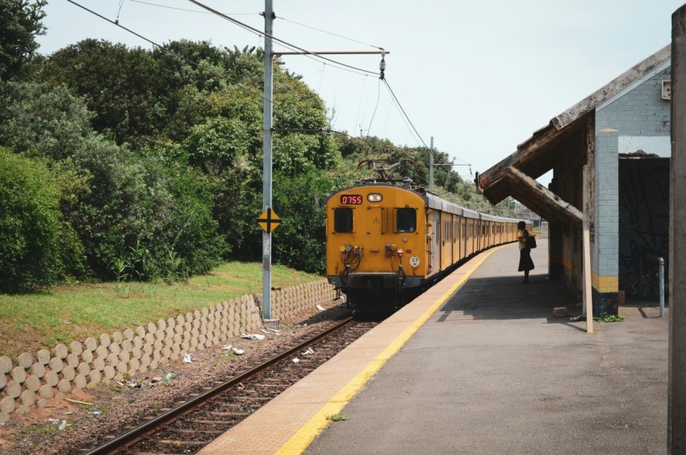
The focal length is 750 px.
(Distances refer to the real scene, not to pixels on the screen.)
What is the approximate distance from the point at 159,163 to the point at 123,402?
50.1 feet

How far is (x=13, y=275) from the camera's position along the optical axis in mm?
15094

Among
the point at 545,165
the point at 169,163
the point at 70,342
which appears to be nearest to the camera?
the point at 70,342

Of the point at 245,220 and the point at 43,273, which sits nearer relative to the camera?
the point at 43,273

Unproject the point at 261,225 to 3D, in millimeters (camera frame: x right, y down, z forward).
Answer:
(-1997, -59, 18250)

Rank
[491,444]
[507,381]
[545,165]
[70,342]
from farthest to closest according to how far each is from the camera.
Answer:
1. [545,165]
2. [70,342]
3. [507,381]
4. [491,444]

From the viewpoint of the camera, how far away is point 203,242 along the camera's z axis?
82.9 feet

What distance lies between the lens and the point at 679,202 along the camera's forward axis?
13.0 ft

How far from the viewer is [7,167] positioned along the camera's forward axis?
1536 centimetres

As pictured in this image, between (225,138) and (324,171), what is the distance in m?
5.12

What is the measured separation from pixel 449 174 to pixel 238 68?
123 ft

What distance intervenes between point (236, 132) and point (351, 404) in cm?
2575

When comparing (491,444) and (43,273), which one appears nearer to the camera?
(491,444)

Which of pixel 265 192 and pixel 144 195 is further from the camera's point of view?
pixel 144 195

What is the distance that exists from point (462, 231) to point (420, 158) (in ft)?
154

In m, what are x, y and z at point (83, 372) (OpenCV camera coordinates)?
(-3.71, 2.08, 10.71)

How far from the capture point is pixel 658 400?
7.07 metres

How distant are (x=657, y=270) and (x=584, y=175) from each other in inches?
161

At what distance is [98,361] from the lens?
11.1 metres

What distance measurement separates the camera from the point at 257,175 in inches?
1254

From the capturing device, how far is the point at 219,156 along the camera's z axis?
31781 millimetres

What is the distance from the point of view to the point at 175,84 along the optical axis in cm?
4397

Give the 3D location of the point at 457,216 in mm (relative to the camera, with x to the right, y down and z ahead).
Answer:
(4002, -368, 26234)
